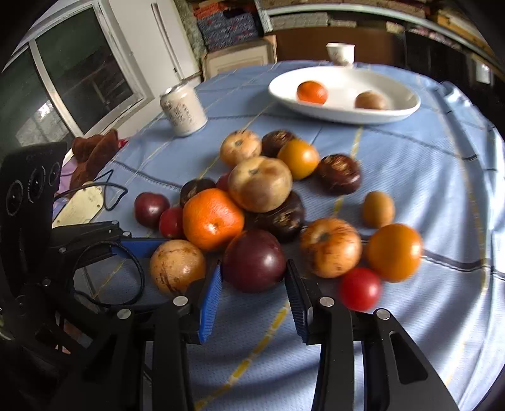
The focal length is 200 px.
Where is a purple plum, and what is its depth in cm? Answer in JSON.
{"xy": [254, 259], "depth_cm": 10.5}
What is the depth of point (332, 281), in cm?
11.6
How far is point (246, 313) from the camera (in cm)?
11.6
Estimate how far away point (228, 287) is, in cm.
13.0
